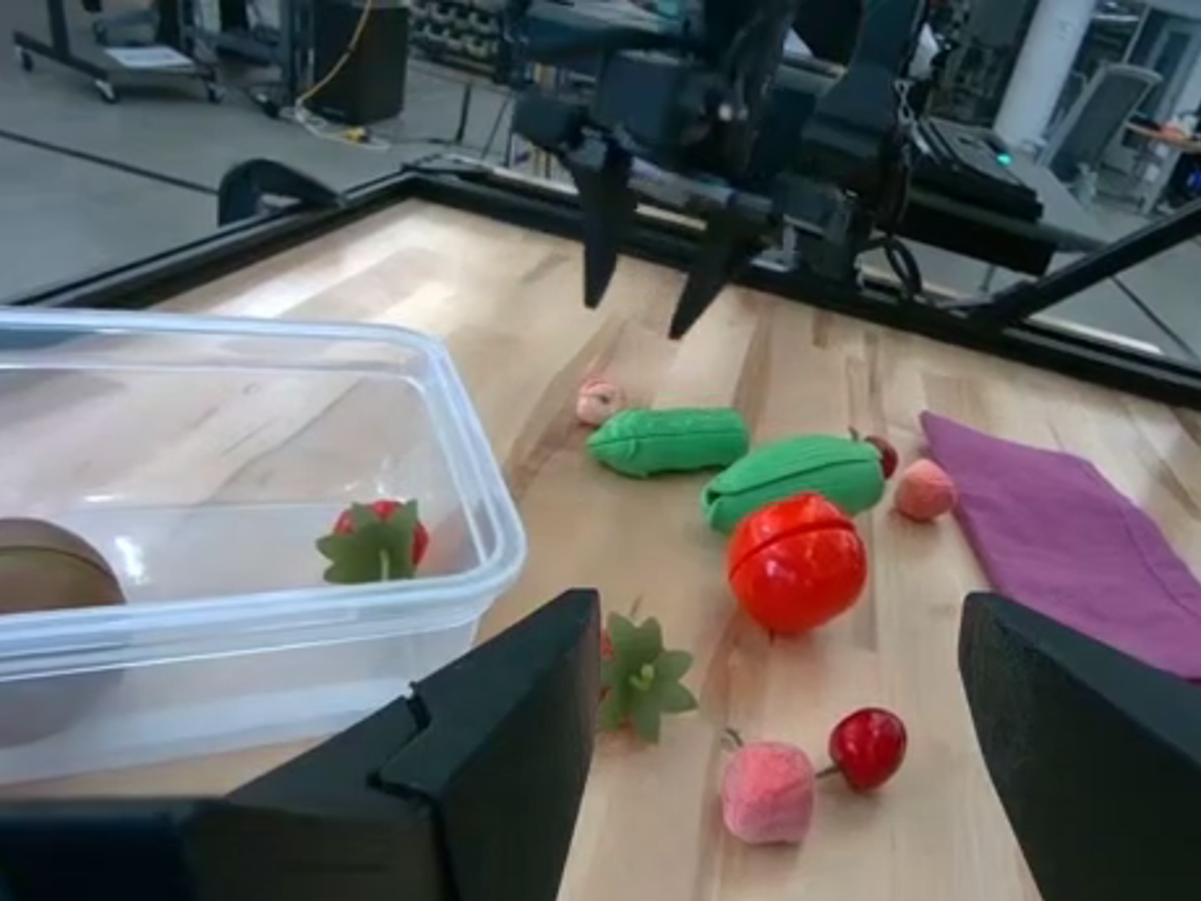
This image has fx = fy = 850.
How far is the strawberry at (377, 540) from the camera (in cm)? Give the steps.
Actual size ≈ 3.5 cm
Edges: (316, 546), (426, 536)
Apparent size = sqrt((426 - 316)^2 + (546 - 536)^2) = 110 px
Distance = focal length * actual size / apparent size = 850 * 3.5 / 110 = 27.0 cm
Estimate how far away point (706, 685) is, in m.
0.283
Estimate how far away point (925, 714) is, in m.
0.296
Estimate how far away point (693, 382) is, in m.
0.471
